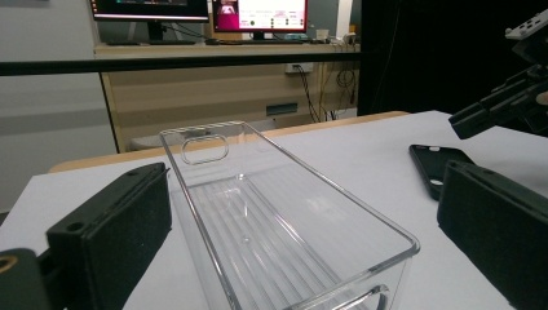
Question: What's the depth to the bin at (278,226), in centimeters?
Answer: Roughly 27.2 cm.

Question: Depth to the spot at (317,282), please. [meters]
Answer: Roughly 0.211 m.

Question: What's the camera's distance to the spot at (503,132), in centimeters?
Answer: Roughly 54.1 cm.

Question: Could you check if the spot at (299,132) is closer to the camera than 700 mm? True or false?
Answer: True.

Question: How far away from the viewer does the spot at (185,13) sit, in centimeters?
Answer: Roughly 159.3 cm.

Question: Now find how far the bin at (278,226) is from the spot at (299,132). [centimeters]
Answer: Roughly 30.1 cm.

